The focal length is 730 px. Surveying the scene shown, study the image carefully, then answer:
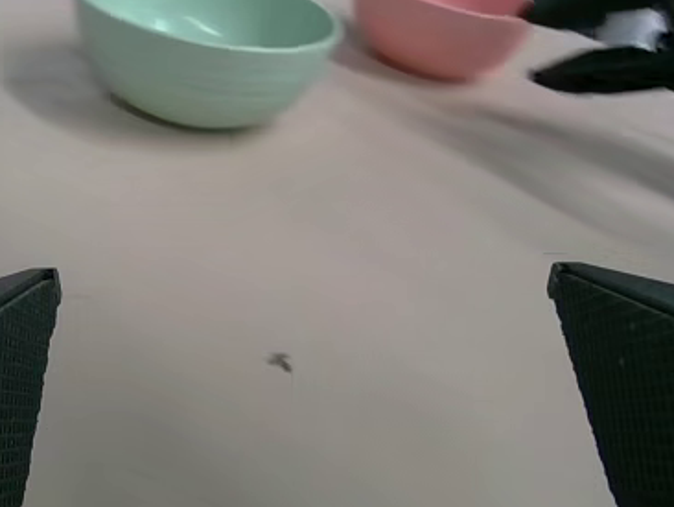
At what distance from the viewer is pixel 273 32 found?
407 millimetres

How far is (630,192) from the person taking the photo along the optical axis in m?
0.417

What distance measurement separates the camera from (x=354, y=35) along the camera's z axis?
55.1 cm

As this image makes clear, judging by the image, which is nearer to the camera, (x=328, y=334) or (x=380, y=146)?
(x=328, y=334)

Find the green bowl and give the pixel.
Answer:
(203, 37)

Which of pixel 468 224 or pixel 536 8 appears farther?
pixel 536 8

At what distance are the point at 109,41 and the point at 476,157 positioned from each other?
20.3 cm

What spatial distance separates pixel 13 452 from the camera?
8.0 cm

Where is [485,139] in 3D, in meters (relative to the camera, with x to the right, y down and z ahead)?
(0.084, -0.066, 0.434)

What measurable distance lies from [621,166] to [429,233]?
0.178m

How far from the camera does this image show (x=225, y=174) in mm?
326

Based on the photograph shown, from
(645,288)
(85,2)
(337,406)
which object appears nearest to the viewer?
(645,288)

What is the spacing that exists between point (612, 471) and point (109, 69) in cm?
29.5

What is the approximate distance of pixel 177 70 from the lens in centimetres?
31.4

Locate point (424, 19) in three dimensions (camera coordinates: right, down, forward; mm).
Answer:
(55, -148, 468)

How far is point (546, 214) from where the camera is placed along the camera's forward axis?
0.367m

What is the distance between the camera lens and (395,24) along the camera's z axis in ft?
1.572

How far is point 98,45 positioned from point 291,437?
0.208 metres
